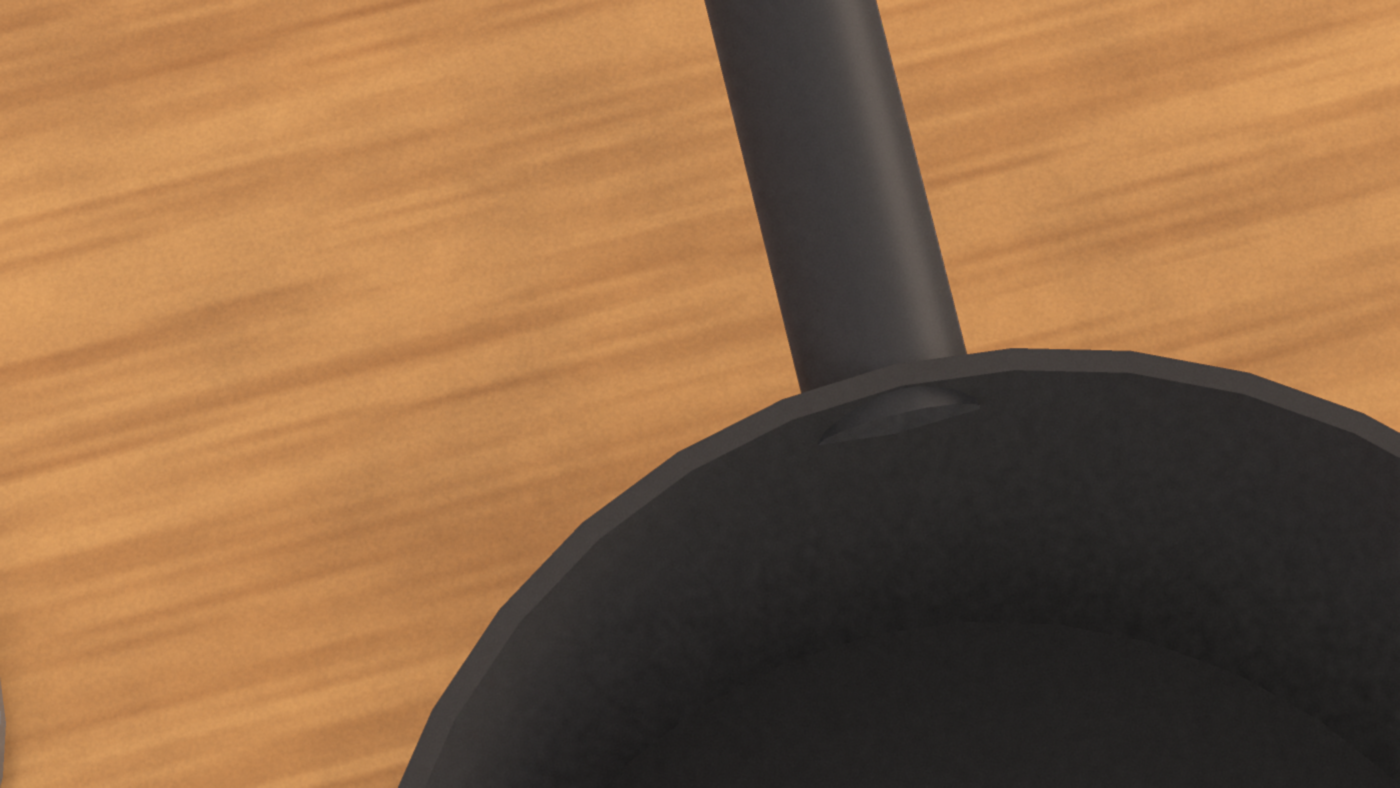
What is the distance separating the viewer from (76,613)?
0.51 metres

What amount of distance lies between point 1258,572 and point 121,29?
8.13 inches

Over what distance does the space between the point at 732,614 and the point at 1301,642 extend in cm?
8.1

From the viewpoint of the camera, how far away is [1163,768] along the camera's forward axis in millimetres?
493

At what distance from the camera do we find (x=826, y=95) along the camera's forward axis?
0.43 metres

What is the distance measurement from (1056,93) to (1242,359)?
54 millimetres

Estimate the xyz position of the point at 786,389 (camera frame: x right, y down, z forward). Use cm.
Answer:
(1.3, -0.1, 52.0)

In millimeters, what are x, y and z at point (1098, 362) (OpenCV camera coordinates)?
(50, -4, 418)

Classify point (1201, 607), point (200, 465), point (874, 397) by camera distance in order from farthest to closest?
point (200, 465) → point (1201, 607) → point (874, 397)

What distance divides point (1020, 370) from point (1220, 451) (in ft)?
0.11

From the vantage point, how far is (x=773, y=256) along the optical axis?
43.0cm

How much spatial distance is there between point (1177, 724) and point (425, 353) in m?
0.13

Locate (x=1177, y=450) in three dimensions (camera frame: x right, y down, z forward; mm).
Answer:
(62, 7, 436)

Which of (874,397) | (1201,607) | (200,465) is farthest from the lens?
(200,465)

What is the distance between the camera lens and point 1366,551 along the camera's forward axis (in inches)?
17.33

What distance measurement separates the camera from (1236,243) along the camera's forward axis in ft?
1.74

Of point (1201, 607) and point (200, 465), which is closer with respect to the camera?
point (1201, 607)

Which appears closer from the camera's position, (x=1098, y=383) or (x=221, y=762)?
(x=1098, y=383)

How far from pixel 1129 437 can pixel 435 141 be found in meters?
0.15

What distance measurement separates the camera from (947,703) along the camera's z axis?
0.50 metres

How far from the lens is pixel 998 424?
0.43 m

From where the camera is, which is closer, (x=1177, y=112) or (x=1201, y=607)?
(x=1201, y=607)

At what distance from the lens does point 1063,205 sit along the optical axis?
53.2 cm
